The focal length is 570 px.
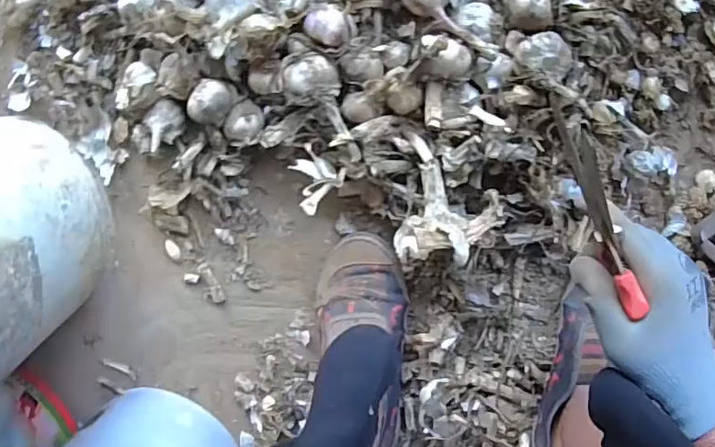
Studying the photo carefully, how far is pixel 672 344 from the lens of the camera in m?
0.315

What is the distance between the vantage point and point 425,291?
1.872 ft

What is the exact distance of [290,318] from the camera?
62.1 centimetres

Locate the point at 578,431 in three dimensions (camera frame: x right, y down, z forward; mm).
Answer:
(208, 193, 476)

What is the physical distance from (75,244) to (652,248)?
0.550 metres

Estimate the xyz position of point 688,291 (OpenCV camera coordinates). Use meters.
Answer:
(0.213, 0.042, 0.318)

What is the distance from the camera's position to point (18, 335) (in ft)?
1.520

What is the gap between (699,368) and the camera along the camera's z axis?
316 millimetres

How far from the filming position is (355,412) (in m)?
0.291

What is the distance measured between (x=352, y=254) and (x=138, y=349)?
0.337 m

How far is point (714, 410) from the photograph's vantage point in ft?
1.026

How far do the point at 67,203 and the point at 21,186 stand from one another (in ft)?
0.205

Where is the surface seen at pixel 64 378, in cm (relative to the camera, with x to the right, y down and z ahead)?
(-41.4, 21.6, 70.1)

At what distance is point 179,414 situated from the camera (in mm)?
672

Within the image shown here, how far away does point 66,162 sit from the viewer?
57.1 cm
